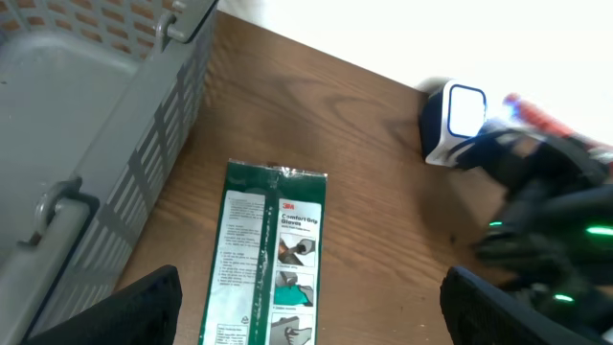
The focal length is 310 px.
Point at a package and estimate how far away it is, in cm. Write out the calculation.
Position in the image: (261, 308)
Edge pixels: (215, 252), (319, 264)
Apparent size = sqrt((319 - 215)^2 + (264 - 252)^2) = 105 px
Real size: about 13.5 cm
Distance = focal length * real size / apparent size = 310 * 13.5 / 105 = 39.9 cm
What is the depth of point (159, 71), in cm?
23.5
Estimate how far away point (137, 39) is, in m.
0.386
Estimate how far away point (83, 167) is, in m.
0.195
